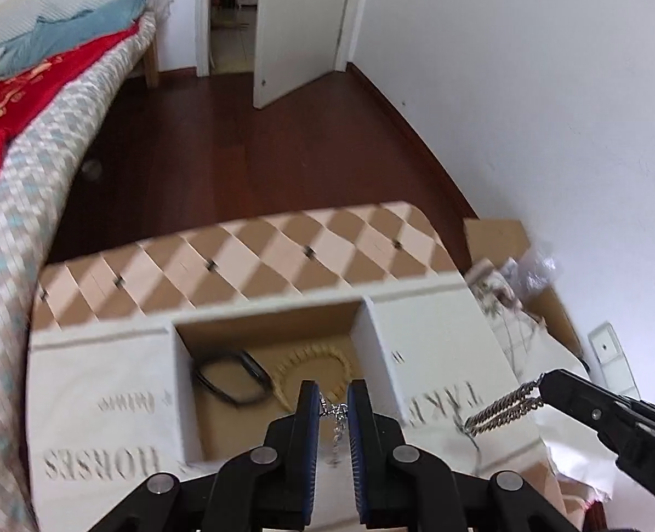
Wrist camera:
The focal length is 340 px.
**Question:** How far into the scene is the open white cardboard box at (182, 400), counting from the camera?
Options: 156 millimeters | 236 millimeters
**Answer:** 236 millimeters

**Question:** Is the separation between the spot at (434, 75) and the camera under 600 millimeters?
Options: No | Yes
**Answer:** No

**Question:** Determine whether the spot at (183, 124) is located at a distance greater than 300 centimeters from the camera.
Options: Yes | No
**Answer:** No

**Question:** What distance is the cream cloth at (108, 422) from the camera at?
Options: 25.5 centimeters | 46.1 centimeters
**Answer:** 25.5 centimeters

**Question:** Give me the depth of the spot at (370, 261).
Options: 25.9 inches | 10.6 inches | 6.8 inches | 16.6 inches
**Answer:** 16.6 inches

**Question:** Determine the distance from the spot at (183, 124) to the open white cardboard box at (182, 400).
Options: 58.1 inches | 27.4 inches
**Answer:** 58.1 inches

